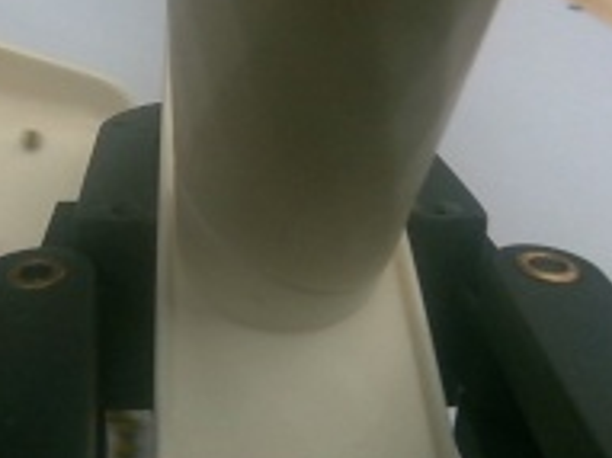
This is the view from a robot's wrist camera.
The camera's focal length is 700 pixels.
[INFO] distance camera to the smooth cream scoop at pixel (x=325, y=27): 2.0in
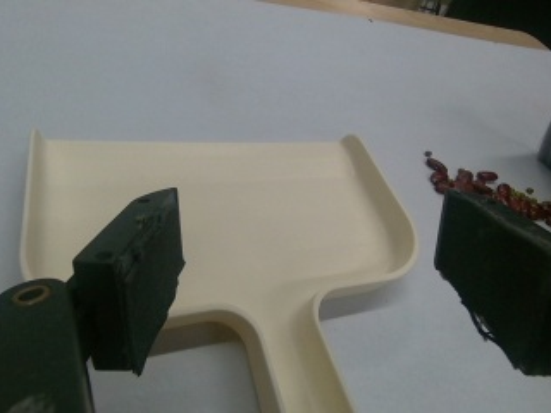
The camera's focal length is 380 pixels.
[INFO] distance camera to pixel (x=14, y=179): 6.4in
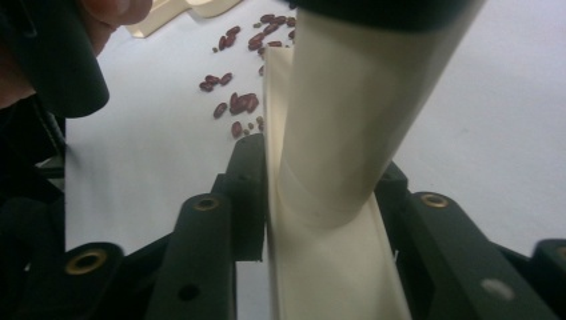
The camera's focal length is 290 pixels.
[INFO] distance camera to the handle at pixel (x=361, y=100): 1.9in
